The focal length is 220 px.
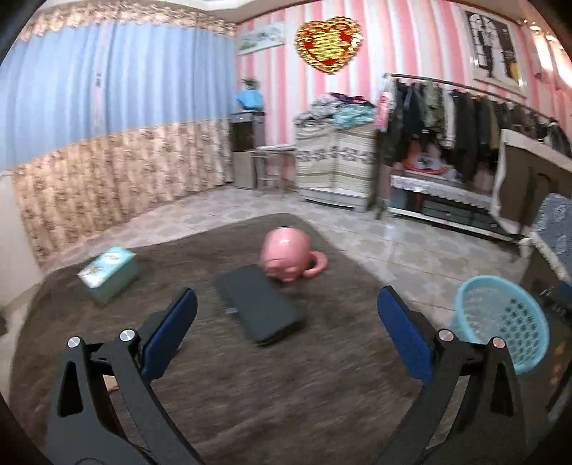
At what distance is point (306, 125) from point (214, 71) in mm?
1600

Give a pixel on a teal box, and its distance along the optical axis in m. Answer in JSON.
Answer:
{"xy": [109, 272], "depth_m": 0.288}

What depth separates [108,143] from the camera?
60.10 inches

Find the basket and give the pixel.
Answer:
[501, 315]

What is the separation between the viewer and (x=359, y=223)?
1810 millimetres

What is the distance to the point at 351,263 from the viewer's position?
398mm

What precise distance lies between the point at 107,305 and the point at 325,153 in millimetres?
2008

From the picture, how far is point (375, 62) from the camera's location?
171.3cm

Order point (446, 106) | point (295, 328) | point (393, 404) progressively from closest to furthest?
1. point (393, 404)
2. point (295, 328)
3. point (446, 106)

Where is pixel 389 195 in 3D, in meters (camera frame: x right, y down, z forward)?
(1.039, -0.321, 2.036)

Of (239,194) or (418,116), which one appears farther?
(239,194)

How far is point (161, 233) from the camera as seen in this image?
1.69m

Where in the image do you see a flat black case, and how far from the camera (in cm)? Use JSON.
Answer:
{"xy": [259, 308], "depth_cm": 28.7}

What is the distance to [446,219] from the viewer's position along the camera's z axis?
1623 millimetres

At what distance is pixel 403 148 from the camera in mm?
1662

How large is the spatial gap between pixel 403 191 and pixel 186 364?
2.05m

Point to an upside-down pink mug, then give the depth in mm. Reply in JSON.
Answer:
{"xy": [286, 256], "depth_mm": 342}

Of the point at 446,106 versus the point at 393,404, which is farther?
the point at 446,106

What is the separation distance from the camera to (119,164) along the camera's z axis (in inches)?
67.40

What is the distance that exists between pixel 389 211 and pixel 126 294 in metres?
2.09

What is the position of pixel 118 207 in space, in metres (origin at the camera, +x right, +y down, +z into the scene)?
(-1.748, -0.207, 1.815)
